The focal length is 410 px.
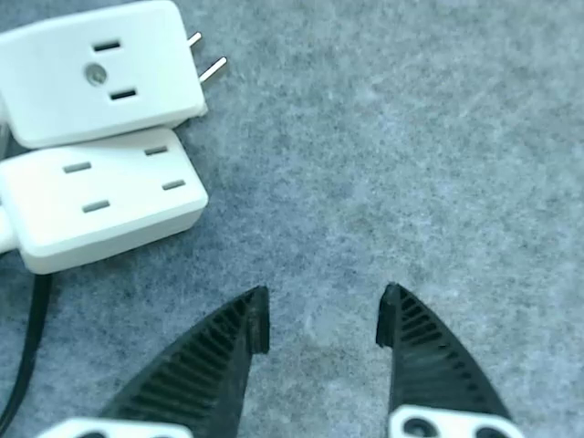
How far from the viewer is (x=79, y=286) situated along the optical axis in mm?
150

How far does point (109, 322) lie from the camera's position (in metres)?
0.15

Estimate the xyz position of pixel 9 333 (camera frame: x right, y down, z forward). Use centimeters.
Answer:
(-10.1, 3.9, 14.1)

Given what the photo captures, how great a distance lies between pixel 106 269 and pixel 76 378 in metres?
0.04

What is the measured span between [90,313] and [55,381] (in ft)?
0.09

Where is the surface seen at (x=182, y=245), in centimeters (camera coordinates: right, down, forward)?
(-4.5, 0.9, 15.3)

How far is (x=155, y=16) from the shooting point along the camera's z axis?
0.11 m

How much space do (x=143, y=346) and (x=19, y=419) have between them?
5.1 centimetres

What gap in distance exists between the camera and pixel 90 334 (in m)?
0.15

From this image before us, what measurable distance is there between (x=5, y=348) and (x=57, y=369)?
0.060ft

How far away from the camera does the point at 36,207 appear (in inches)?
4.28

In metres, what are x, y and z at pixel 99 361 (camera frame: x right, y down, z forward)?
(-0.074, 0.051, 0.149)

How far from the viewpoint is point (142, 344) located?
15.0 centimetres

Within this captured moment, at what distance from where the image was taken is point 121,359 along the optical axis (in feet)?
0.49

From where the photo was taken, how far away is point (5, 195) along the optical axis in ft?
0.34

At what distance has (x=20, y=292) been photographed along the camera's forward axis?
0.477ft

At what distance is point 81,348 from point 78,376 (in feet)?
0.03
